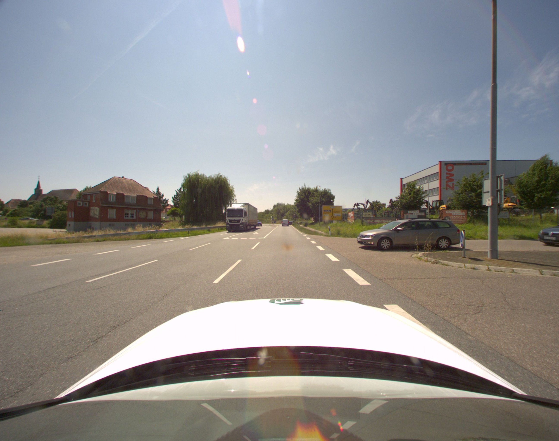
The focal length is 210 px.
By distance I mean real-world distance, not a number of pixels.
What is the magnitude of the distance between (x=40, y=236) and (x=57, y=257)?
46.7 feet

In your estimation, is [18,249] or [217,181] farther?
[217,181]

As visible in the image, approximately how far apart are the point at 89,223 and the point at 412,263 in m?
62.2

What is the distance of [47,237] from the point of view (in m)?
17.2

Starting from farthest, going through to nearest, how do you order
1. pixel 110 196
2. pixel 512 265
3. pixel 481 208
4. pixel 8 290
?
pixel 110 196 > pixel 481 208 > pixel 512 265 > pixel 8 290

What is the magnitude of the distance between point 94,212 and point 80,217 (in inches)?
137

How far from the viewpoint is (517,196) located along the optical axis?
2613 cm

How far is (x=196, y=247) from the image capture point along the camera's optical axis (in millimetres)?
11934

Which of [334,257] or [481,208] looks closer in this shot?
[334,257]

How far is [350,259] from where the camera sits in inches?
307

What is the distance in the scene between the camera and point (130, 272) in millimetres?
6323

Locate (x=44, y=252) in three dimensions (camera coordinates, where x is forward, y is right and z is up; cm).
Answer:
(1168, -1334, -181)

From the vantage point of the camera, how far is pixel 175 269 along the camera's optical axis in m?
6.55

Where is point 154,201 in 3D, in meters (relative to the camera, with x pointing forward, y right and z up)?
(54.57, -33.68, 4.58)

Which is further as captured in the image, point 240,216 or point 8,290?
point 240,216

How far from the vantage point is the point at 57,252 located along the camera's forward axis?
11396 millimetres

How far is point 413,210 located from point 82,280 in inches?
1114

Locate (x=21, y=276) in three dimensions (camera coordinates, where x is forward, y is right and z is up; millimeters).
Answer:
(6048, -7570, -1645)

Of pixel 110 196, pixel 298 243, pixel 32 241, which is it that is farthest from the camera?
pixel 110 196

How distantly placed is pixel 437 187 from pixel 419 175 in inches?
309

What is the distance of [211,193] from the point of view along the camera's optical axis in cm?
4997

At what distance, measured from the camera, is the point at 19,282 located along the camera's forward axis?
17.6 feet

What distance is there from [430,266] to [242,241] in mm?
10984
